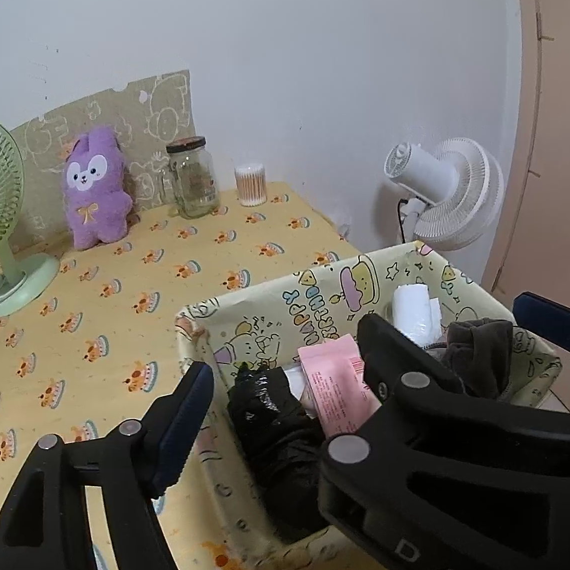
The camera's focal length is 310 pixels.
To keep a tool well away from the purple plush bunny, on which side of the white tissue pack at pixel (413, 310) should it wait, right or left in the image?
Right.
Would a block dropped immediately to the image-left of the purple plush bunny crowd the space between the purple plush bunny and the pink pack at pixel (341, 389)?
No.
If the image were rotated by four quarter turns, would the dark grey cloth at pixel (477, 354) sit on the right or left?
Right.
To push the white floor fan off the farther of the photo's left and right edges, which side of it do I poke, right or left?
Right.
